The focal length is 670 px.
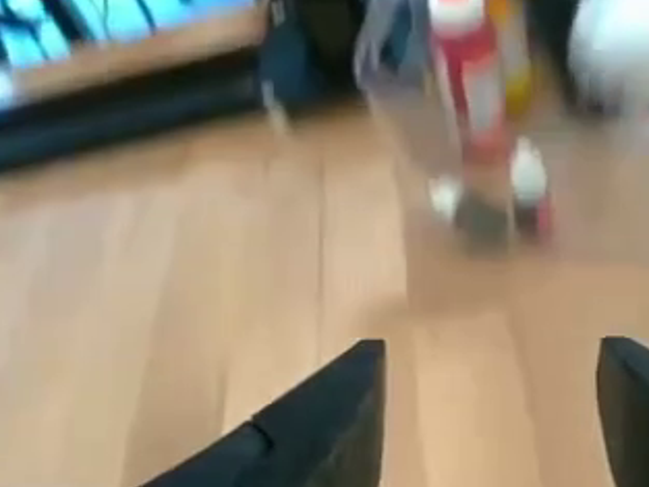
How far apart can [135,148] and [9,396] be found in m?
0.198

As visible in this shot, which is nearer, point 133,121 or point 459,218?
point 459,218

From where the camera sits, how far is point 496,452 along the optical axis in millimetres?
264

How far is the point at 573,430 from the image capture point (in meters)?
0.259

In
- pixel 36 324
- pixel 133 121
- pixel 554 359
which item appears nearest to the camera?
pixel 554 359

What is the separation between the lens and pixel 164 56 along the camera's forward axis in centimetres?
55.6

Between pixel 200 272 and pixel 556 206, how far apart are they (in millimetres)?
202

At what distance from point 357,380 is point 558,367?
0.218m

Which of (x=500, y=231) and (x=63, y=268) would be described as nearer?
(x=500, y=231)

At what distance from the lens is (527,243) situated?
331 millimetres

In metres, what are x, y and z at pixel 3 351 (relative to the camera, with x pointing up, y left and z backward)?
(-0.061, 0.179, -0.403)

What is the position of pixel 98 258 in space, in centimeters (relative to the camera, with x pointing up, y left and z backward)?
(-0.9, 13.7, -43.3)

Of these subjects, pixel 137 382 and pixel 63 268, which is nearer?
pixel 137 382

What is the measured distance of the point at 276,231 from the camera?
39.7cm

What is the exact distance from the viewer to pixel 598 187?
33.9cm

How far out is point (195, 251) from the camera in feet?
1.333

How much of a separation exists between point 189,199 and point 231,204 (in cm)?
3.3

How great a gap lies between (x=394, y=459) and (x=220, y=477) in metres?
0.228

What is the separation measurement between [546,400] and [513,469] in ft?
0.108

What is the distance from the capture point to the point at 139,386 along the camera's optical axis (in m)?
0.350

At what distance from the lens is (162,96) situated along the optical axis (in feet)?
1.678

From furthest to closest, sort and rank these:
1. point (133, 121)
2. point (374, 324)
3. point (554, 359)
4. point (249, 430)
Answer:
point (133, 121) > point (374, 324) > point (554, 359) > point (249, 430)

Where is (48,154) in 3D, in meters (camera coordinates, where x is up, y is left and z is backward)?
(0.065, 0.199, -0.521)
